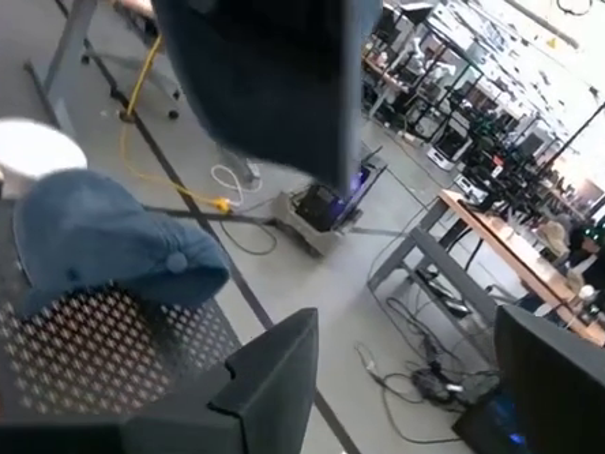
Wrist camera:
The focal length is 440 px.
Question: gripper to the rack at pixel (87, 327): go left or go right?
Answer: Left.

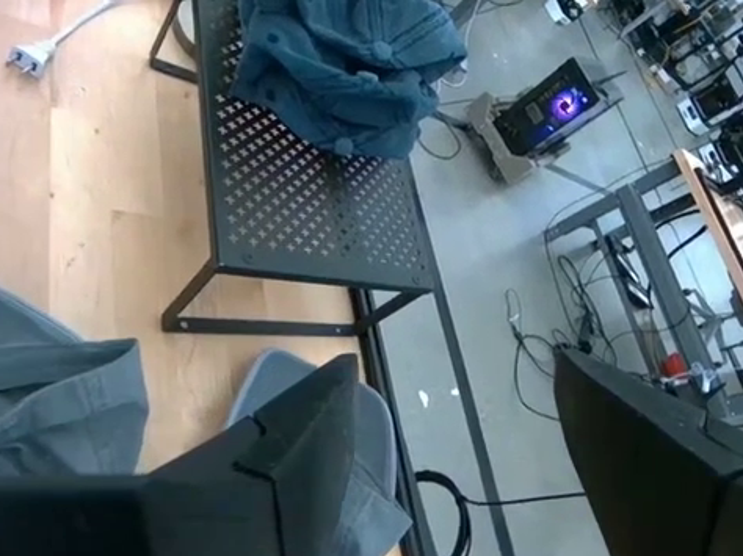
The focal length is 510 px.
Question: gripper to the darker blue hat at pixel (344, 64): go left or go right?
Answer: Left.

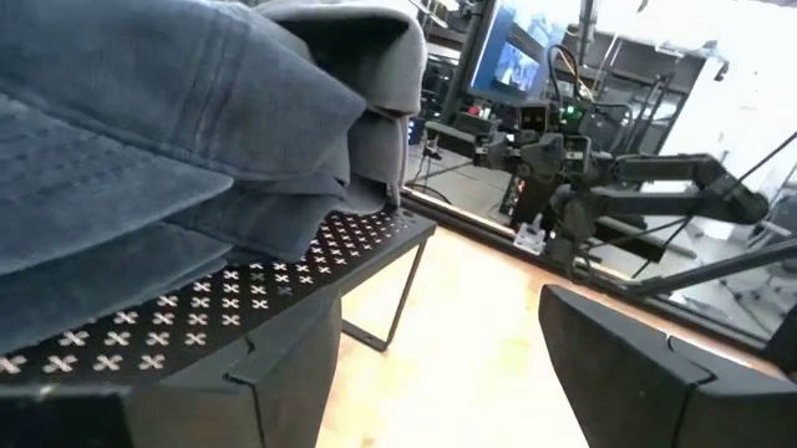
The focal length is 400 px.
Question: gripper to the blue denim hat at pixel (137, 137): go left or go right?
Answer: Left.

